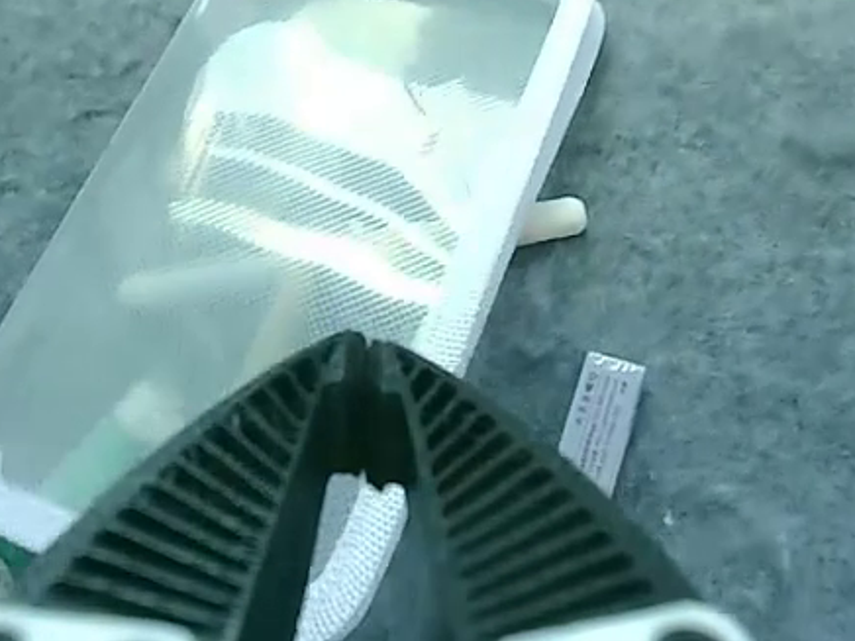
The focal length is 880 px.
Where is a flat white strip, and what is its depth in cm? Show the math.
Position in the image: (603, 424)
Edges: (569, 414), (629, 431)
Size in the image = √((629 - 569)² + (431 - 414)²) = 62 px
True size ≈ 1.5 cm
Distance = focal length · true size / size in the image = 880 · 1.5 / 62 = 21.3 cm
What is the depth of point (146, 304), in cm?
26.7
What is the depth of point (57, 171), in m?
0.29
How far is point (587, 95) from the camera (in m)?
0.27
